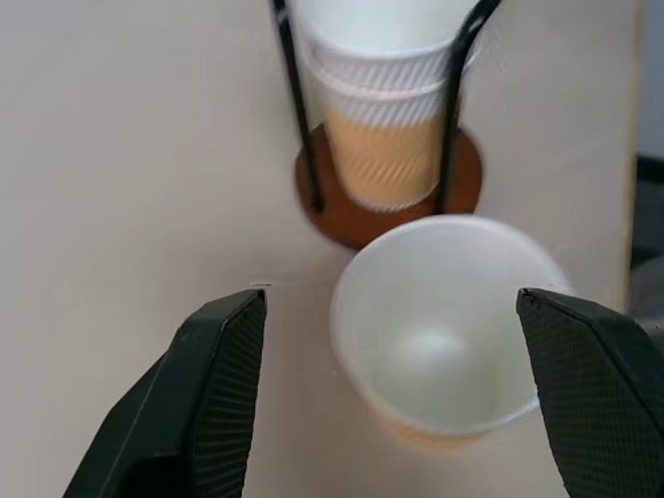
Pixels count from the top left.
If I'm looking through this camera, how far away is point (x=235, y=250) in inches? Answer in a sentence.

The distance from the camera to point (x=235, y=250) comes out to 11.2in.

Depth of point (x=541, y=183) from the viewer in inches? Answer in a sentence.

The z-distance from the camera to point (x=541, y=183) is 11.3in.

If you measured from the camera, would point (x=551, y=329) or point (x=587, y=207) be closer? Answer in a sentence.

When point (x=551, y=329) and point (x=587, y=207) are compared by distance to the camera, the closer is point (x=551, y=329).

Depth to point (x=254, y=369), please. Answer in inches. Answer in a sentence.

The image puts point (x=254, y=369) at a depth of 3.7in.

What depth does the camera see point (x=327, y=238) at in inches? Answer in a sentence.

Looking through the camera, point (x=327, y=238) is about 11.1in away.

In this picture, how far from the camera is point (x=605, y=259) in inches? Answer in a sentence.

The estimated depth of point (x=605, y=259) from the camera is 10.4in.

